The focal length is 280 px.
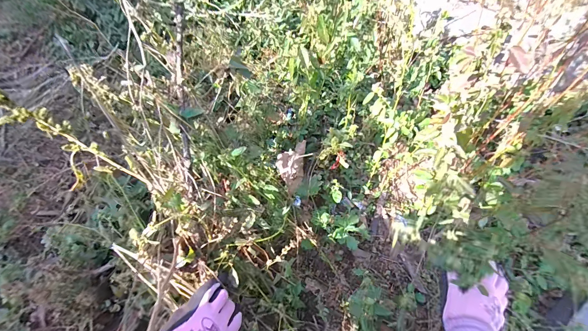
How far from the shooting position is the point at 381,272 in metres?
0.569

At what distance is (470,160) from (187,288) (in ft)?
2.113

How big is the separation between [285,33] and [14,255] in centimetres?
80.1

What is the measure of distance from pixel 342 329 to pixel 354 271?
10.6cm

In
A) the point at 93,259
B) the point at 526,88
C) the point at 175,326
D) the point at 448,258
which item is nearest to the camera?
the point at 448,258

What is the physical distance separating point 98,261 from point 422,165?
2.399 feet

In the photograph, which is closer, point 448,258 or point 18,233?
point 448,258

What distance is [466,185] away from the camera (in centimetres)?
64.3

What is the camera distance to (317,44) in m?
0.819

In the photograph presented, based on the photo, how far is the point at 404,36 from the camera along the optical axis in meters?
0.787

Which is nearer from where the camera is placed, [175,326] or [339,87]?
[175,326]

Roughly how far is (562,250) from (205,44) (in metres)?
0.920

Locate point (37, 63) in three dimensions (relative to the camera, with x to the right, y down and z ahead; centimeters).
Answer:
(-72.8, -28.9, 80.8)

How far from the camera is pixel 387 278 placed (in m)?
0.561

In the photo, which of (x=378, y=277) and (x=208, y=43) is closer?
(x=378, y=277)

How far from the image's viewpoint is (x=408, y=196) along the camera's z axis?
65.4cm

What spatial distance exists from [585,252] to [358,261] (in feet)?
1.393

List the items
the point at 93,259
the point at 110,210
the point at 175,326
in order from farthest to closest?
the point at 93,259
the point at 110,210
the point at 175,326

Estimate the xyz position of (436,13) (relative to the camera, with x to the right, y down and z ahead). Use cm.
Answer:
(37.5, -39.9, 74.9)

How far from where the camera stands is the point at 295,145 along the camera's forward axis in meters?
0.663

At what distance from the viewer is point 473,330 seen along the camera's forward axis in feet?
1.127

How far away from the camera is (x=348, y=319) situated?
1.713 ft

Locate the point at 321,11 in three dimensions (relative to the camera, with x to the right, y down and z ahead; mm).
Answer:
(82, -456, 844)
